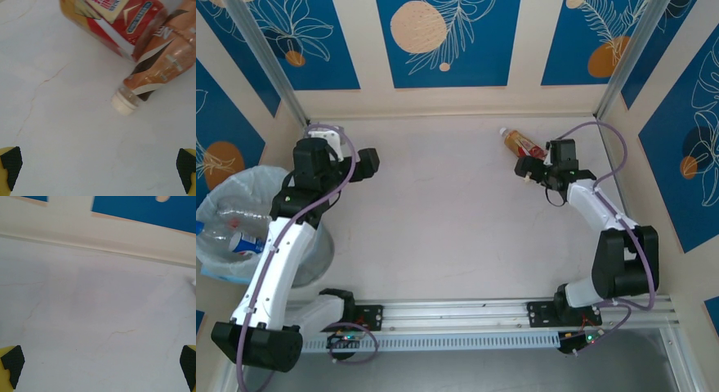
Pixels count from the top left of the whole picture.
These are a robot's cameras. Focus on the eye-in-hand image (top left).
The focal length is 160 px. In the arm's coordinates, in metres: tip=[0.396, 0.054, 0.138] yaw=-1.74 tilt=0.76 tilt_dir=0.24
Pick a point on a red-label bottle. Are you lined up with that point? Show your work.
Red-label bottle: at (175, 50)
Going straight down, the gripper lands at: (132, 143)
Error right in the picture ≈ 0.055 m
Error up in the picture ≈ 0.092 m
Picture right, in the arm's axes = (cos(yaw), sin(yaw)) = (cos(-1.74), sin(-1.74)) = (-0.168, -0.986)
Picture up, in the arm's axes = (-sin(yaw), cos(yaw)) = (0.986, -0.168)
Move = error right · picture right + error up · picture up = 0.055 · (-0.168, -0.986) + 0.092 · (0.986, -0.168) = (0.081, -0.070) m
Goal = tip + move = (0.396, 0.054) + (0.081, -0.070) = (0.477, -0.016) m
Distance to move = √(0.081² + (-0.070)²) = 0.107 m
Lined up (within 0.02 m)? 0.107 ≥ 0.02, so no
